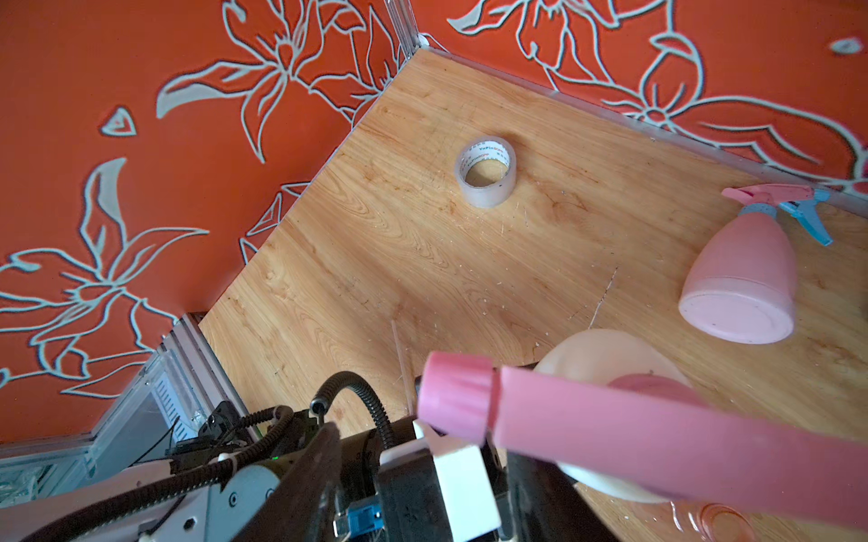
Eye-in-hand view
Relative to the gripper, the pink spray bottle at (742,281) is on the right.
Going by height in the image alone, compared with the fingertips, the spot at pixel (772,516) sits lower.
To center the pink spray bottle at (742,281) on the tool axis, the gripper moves 30 cm right and 6 cm down.
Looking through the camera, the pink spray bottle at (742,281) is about 29 cm away.
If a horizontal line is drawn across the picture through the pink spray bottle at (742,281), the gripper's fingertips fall below it.
